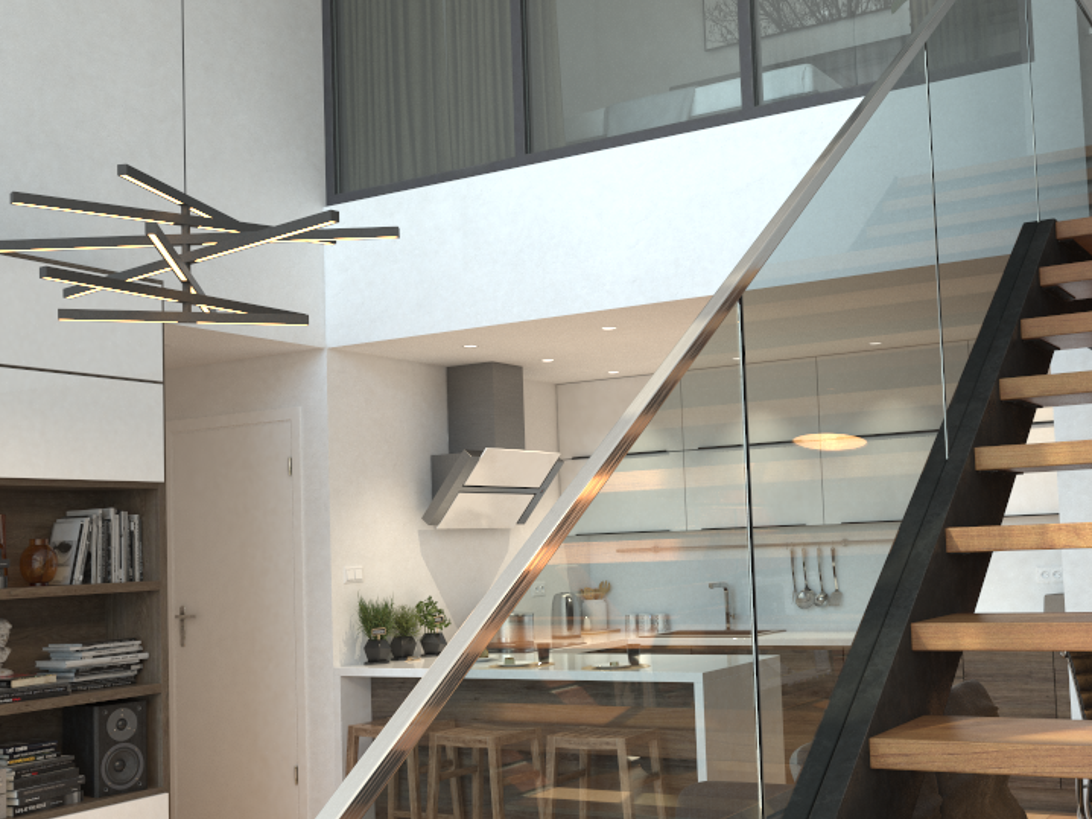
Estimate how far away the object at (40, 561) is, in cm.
491.1
